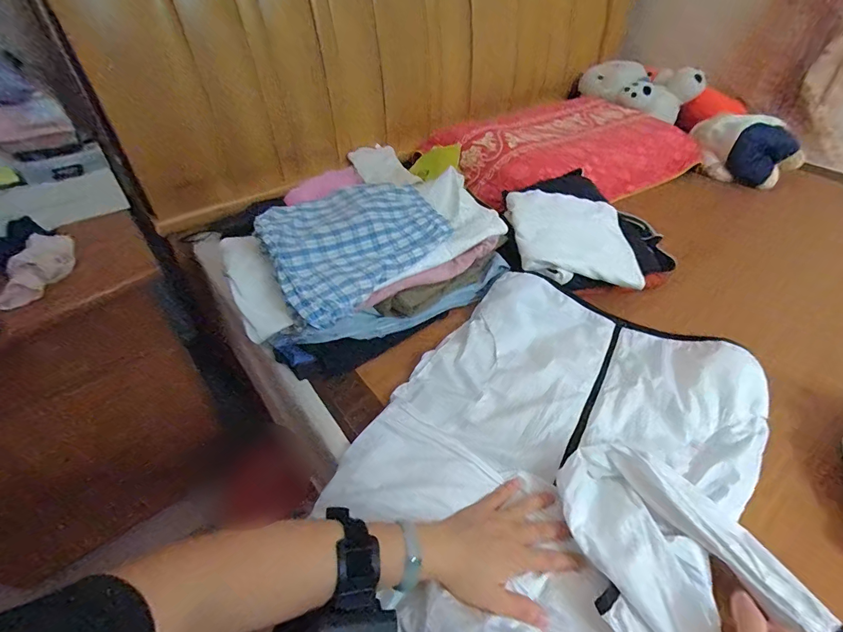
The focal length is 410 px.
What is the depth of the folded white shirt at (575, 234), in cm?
69.6
